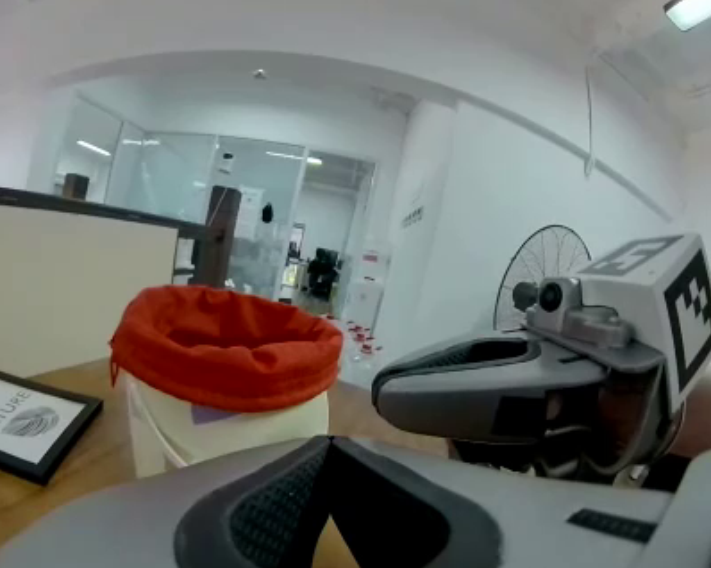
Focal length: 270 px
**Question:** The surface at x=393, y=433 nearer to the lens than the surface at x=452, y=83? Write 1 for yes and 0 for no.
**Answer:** 1

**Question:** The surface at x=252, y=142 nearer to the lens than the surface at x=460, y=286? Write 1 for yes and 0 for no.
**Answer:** 0

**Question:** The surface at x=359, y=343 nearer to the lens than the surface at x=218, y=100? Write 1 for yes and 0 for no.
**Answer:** 1

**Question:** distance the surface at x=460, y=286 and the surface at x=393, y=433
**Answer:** around 1.29 m

